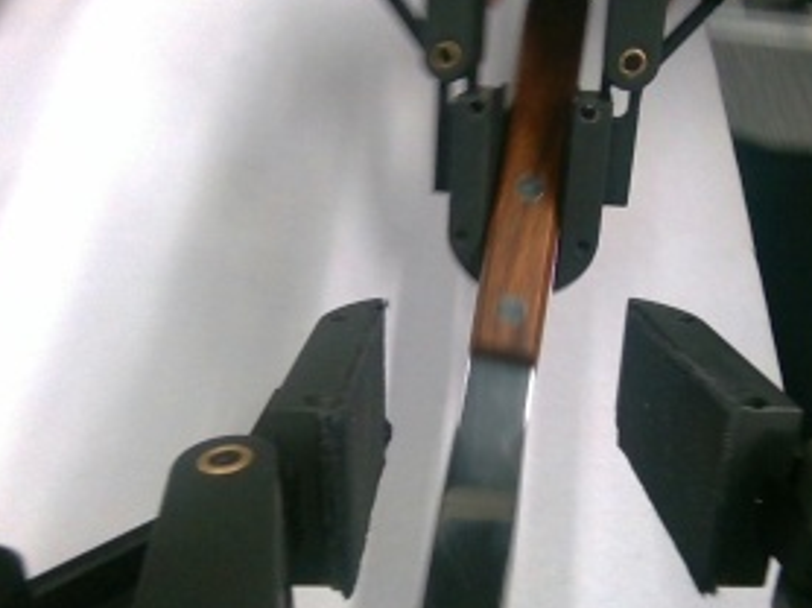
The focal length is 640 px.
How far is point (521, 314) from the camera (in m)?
0.119
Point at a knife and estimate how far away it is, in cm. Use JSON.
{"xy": [462, 606], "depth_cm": 9.5}
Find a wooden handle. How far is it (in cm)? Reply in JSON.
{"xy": [521, 238], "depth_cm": 12.8}
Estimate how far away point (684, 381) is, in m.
0.080
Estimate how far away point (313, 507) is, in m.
0.070
